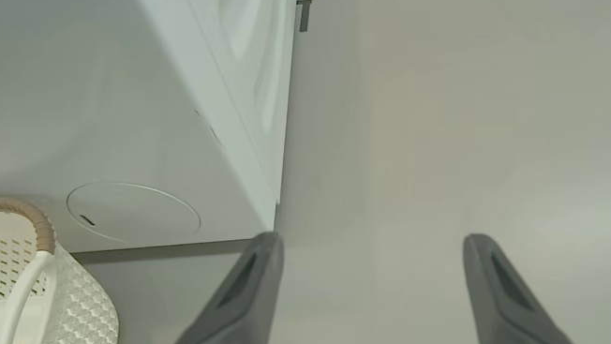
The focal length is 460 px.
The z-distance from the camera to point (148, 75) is 11.1 inches.
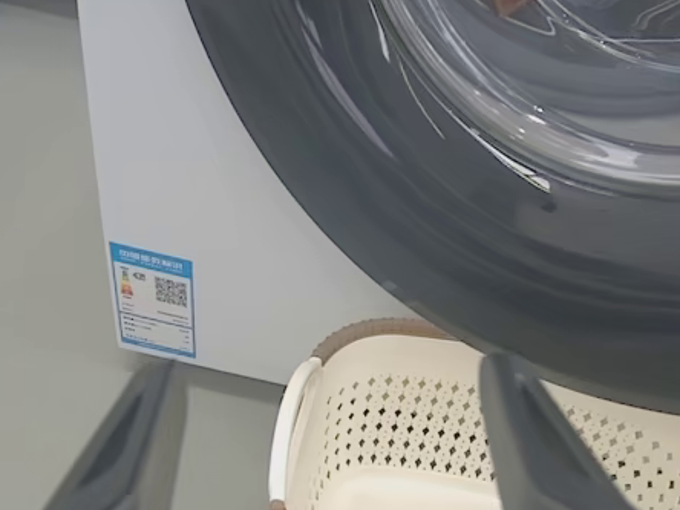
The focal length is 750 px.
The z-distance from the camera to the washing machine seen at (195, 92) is 17.0 inches.
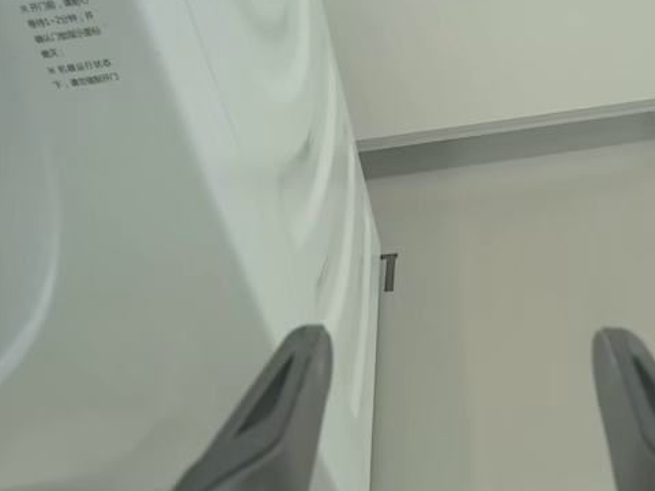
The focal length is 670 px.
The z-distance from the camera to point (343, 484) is 19.0 inches.
